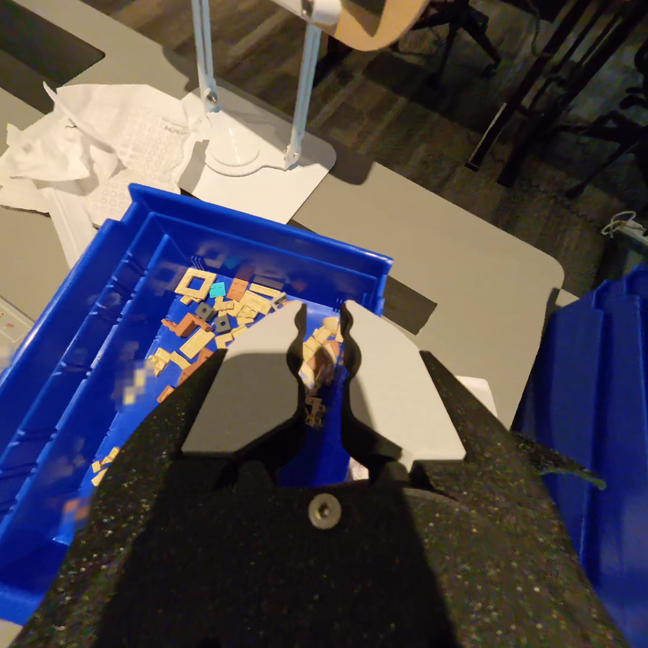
Next, the distance between pixel (x=552, y=63) and the blue bin at (x=266, y=238).
=> ~269.9 cm
Depth reading at the blue bin at (x=266, y=238)?
=> ~22.3 cm
How far does the camera sit from pixel (x=173, y=377)?
=> ~26.2 cm
farther from camera: pixel (x=54, y=328) than pixel (x=552, y=63)? Write 1 for yes and 0 for no.
=> 0
